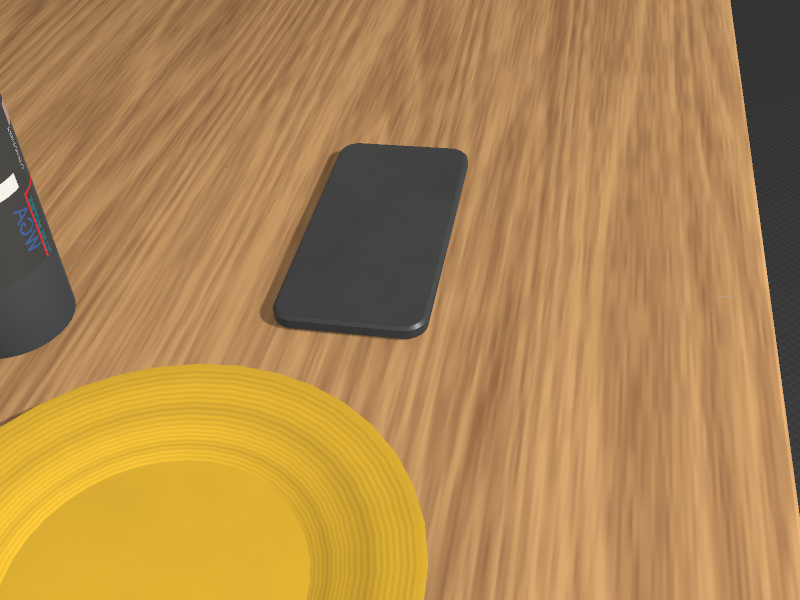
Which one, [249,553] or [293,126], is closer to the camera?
[249,553]

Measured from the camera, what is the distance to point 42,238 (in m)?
0.442

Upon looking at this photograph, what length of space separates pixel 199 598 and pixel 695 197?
0.336m

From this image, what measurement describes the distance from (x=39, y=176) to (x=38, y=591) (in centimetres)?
29.8

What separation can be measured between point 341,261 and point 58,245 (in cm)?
16.1

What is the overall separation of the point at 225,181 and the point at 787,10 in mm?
2620

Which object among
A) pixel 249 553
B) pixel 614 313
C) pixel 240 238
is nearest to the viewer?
pixel 249 553

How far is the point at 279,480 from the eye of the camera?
0.385m

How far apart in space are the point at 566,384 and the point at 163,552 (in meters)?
0.184

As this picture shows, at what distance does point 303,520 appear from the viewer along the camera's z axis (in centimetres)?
37.1

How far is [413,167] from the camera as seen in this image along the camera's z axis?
54.6 centimetres

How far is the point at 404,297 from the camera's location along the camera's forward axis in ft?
1.514

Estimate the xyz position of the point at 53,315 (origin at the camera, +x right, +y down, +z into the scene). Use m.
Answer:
(-0.166, 0.007, 0.460)

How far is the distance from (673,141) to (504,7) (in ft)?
0.697

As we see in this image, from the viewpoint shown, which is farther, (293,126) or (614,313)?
(293,126)

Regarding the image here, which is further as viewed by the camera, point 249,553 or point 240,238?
point 240,238

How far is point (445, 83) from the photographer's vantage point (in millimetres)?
635

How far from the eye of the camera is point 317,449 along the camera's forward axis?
388mm

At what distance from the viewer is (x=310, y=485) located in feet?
1.244

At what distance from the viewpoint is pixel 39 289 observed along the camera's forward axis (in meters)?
0.447

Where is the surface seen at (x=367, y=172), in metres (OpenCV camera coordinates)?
(-0.018, -0.072, 0.545)

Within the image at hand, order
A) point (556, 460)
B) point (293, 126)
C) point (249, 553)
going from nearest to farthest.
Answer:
point (249, 553) < point (556, 460) < point (293, 126)

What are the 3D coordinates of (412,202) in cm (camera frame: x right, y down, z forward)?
(0.7, -5.3, 52.0)
